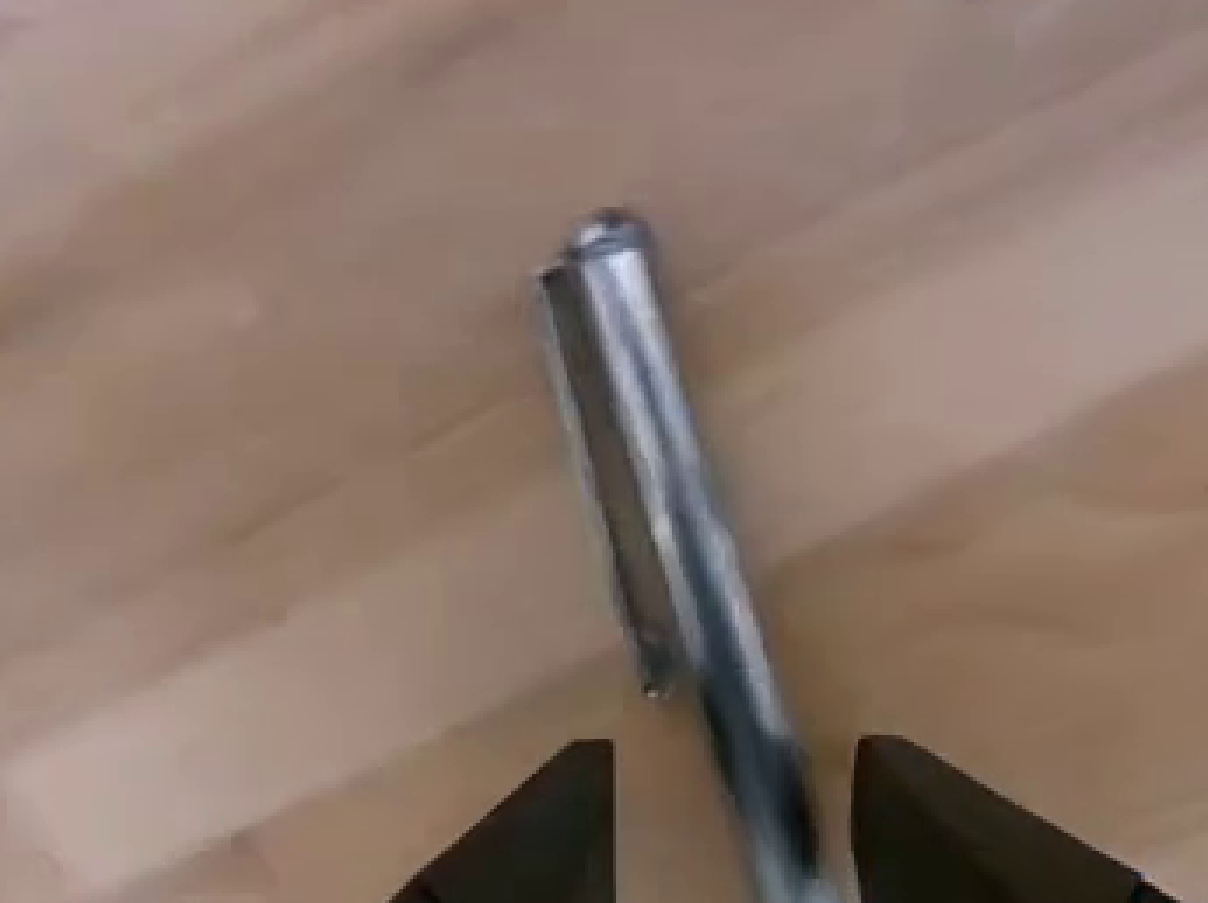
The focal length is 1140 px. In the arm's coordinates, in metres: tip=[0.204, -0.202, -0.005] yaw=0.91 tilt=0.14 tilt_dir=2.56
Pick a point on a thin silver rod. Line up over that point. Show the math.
Thin silver rod: at (674, 554)
Going straight down, the gripper lands at: (736, 790)
Offset right in the image ≈ -0.006 m
Offset up in the image ≈ 0.023 m
Image right, in the arm's axes = (cos(yaw), sin(yaw)) = (cos(0.91), sin(0.91)) = (0.614, 0.790)
Image up, in the arm's axes = (-sin(yaw), cos(yaw)) = (-0.790, 0.614)
Move = offset right × image right + offset up × image up = -0.006 × (0.614, 0.790) + 0.023 × (-0.790, 0.614) = (-0.022, 0.009) m
Target = tip + move = (0.204, -0.202) + (-0.022, 0.009) = (0.182, -0.193) m
Length of the move = √((-0.022)² + 0.009²) = 0.024 m
Lined up already (within 0.02 m)? 0.024 ≥ 0.02, so no
